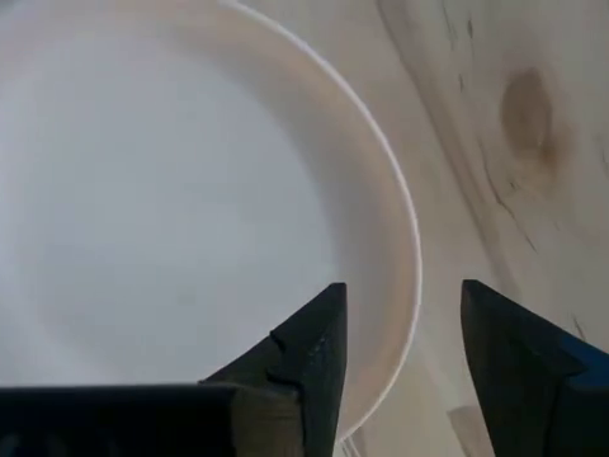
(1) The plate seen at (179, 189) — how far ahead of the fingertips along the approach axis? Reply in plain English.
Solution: Projected onto the approach axis, the distance from the fingertips to the plate seen at (179, 189) comes to 60 millimetres.
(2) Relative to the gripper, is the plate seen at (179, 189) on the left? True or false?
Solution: True
